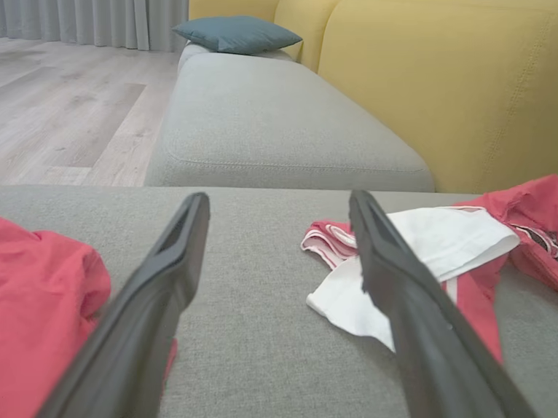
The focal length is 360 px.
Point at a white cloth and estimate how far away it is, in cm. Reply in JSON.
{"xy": [456, 238], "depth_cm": 30.2}
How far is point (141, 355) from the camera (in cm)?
6.4
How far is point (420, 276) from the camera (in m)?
0.07
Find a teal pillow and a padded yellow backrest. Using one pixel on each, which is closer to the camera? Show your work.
Teal pillow: pixel (233, 34), depth ≈ 162.2 cm
Padded yellow backrest: pixel (498, 76), depth ≈ 63.3 cm
Compare the depths: 63.3 < 162.2
Answer: padded yellow backrest
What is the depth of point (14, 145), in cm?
130.1
